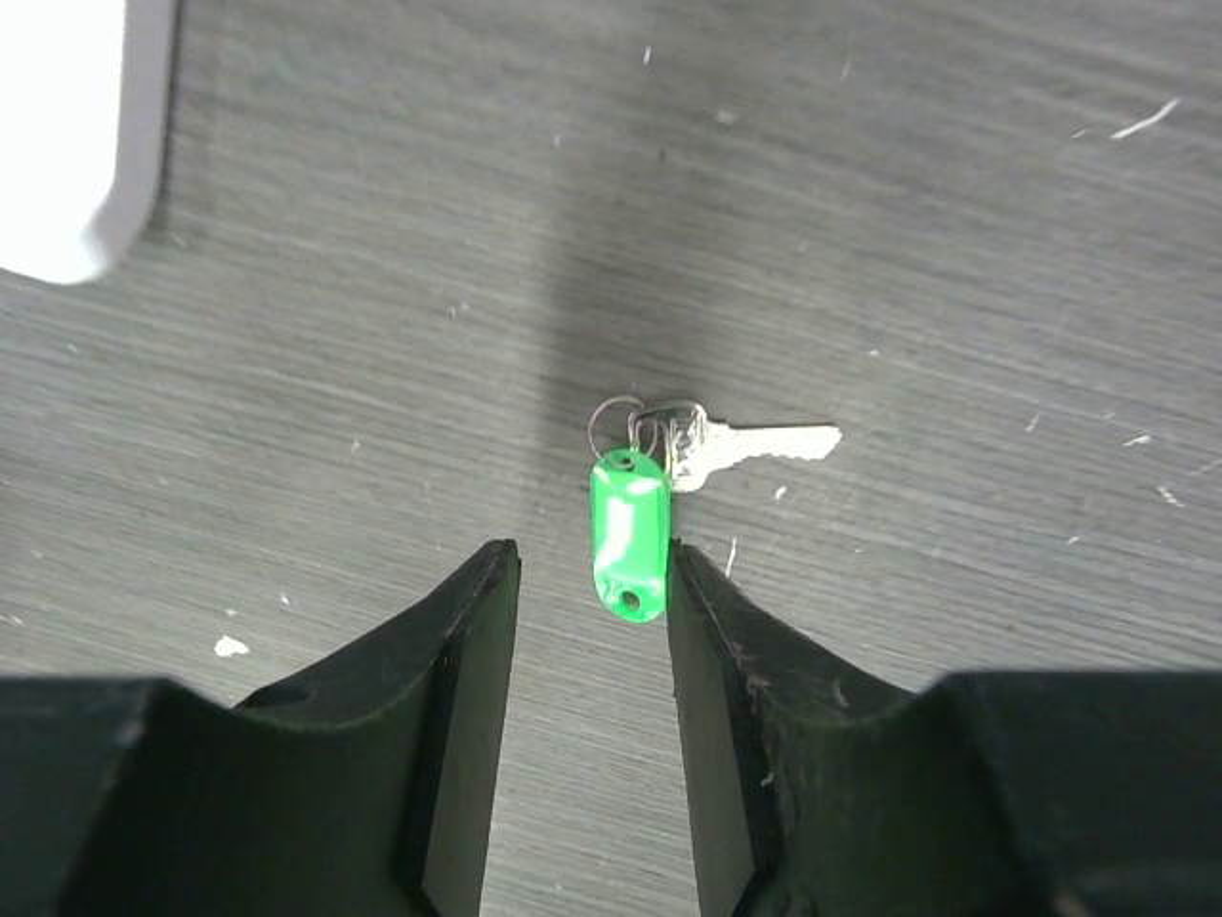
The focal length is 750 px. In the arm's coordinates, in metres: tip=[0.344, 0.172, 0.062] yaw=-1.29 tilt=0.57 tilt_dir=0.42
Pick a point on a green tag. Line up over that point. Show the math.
Green tag: pixel (631, 486)
Going straight down, the gripper lands at: (607, 488)
Gap right in the image ≈ 0.006 m
Gap up in the image ≈ 0.001 m
Image right, in the arm's axes = (cos(yaw), sin(yaw)) = (cos(-1.29), sin(-1.29)) = (0.277, -0.961)
Image up, in the arm's axes = (-sin(yaw), cos(yaw)) = (0.961, 0.277)
Move = gap right * image right + gap up * image up = 0.006 * (0.277, -0.961) + 0.001 * (0.961, 0.277) = (0.003, -0.005) m
Goal = tip + move = (0.344, 0.172) + (0.003, -0.005) = (0.347, 0.167) m
Length of the move = sqrt(0.003^2 + (-0.005)^2) = 0.006 m
Already lined up (within 0.02 m)? 0.006 < 0.02, so yes
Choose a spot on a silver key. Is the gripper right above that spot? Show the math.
Silver key: pixel (701, 447)
Going straight down, the gripper lands at: (607, 488)
Gap right in the image ≈ 0.023 m
Gap up in the image ≈ 0.009 m
Image right, in the arm's axes = (cos(yaw), sin(yaw)) = (cos(-1.29), sin(-1.29)) = (0.277, -0.961)
Image up, in the arm's axes = (-sin(yaw), cos(yaw)) = (0.961, 0.277)
Move = gap right * image right + gap up * image up = 0.023 * (0.277, -0.961) + 0.009 * (0.961, 0.277) = (0.015, -0.020) m
Goal = tip + move = (0.344, 0.172) + (0.015, -0.020) = (0.359, 0.152) m
Length of the move = sqrt(0.015^2 + (-0.020)^2) = 0.025 m
Lined up (within 0.02 m)? 0.025 >= 0.02, so no
